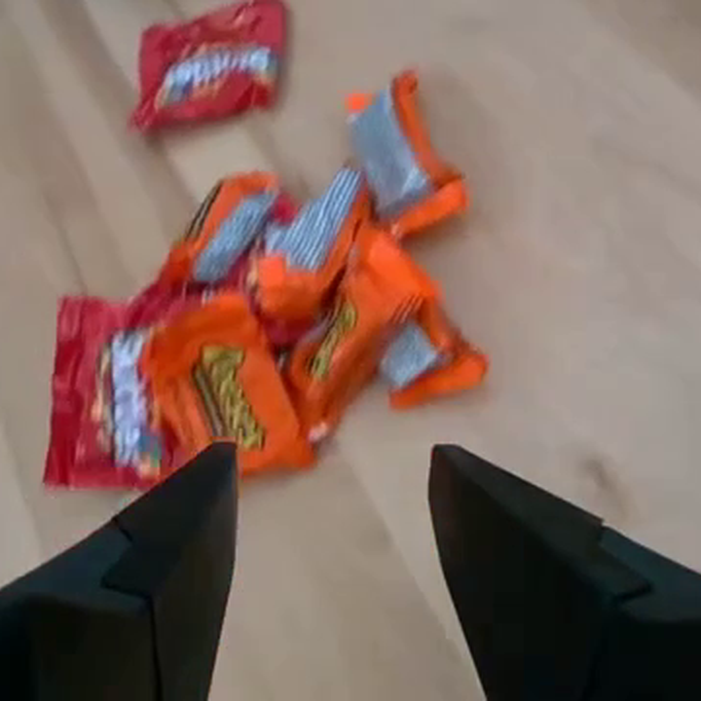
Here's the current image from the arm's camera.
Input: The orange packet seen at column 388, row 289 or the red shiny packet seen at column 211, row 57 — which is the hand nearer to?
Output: orange packet
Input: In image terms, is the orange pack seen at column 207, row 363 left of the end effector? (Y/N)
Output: Y.
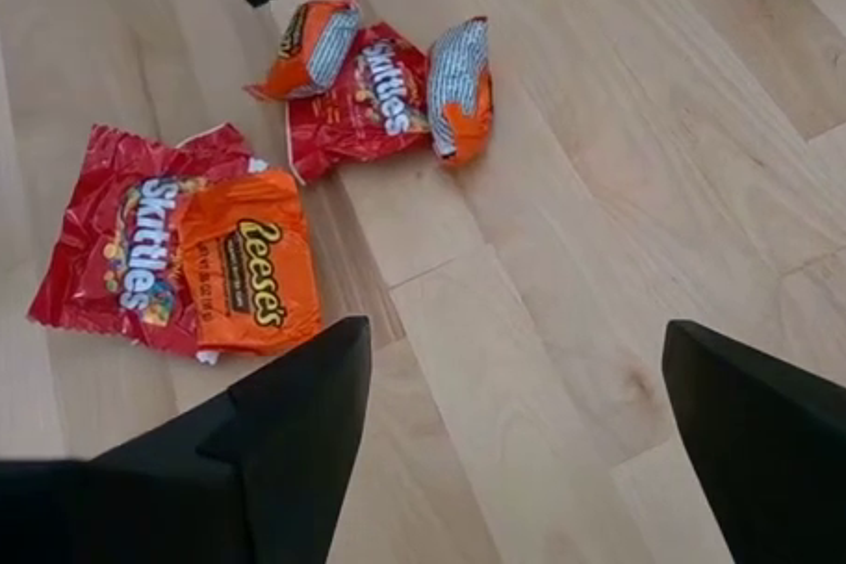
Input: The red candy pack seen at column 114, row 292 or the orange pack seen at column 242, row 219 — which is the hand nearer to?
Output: orange pack
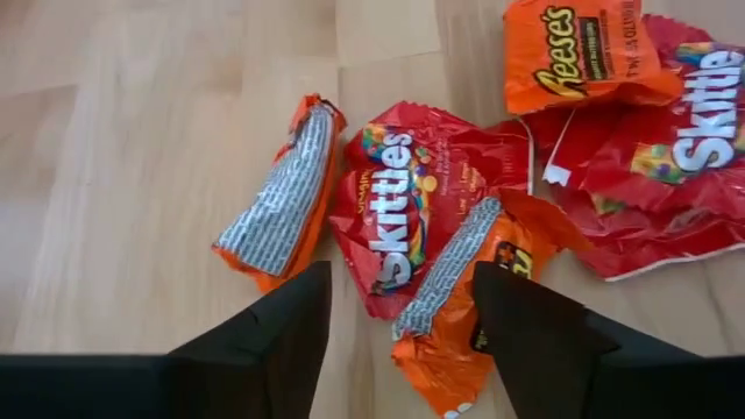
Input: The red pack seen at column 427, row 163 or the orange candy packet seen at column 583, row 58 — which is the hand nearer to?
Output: red pack
